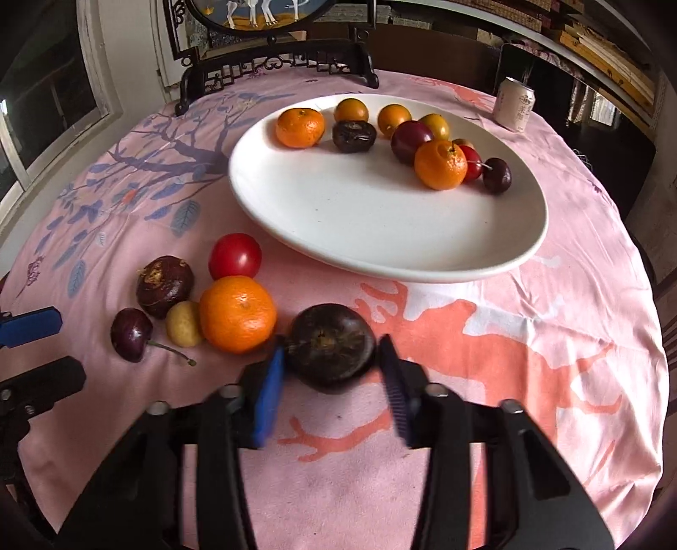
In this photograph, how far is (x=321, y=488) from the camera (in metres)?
0.09

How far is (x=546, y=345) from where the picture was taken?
118 mm

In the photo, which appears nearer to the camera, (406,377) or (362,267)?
(406,377)

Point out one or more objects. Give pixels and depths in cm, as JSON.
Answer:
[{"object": "small tan fruit", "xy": [183, 324], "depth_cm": 11.2}, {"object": "plate", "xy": [381, 237], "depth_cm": 15.9}, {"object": "table", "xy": [550, 360], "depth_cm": 11.2}, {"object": "dark chestnut-like fruit", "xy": [165, 286], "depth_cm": 12.5}]

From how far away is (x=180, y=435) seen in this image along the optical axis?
0.06 metres

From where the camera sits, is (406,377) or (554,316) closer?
(406,377)

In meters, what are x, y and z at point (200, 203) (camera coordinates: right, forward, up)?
(-0.112, 0.191, 0.061)

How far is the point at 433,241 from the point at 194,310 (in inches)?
5.71

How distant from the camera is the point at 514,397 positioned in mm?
104

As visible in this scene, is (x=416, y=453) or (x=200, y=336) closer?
(x=416, y=453)

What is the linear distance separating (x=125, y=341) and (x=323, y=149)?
21.6 centimetres

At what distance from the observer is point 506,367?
0.376 ft

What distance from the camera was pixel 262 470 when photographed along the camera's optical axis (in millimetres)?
91

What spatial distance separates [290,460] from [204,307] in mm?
81

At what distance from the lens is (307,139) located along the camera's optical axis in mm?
203

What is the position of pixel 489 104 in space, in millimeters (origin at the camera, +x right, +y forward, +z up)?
(324, 385, 360)

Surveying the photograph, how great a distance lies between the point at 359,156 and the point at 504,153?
0.15 m

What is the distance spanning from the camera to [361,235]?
0.524 feet
